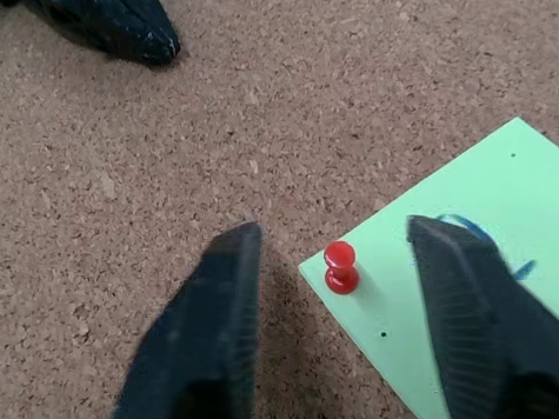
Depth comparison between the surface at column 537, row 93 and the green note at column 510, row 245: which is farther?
the surface at column 537, row 93

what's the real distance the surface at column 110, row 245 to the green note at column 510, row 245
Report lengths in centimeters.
10.0 centimeters

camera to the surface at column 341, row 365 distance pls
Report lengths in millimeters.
101 millimeters

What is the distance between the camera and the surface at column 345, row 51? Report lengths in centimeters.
14.7 centimeters

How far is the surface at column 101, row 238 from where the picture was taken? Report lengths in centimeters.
12.2 centimeters

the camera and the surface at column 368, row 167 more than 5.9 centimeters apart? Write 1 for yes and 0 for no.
1

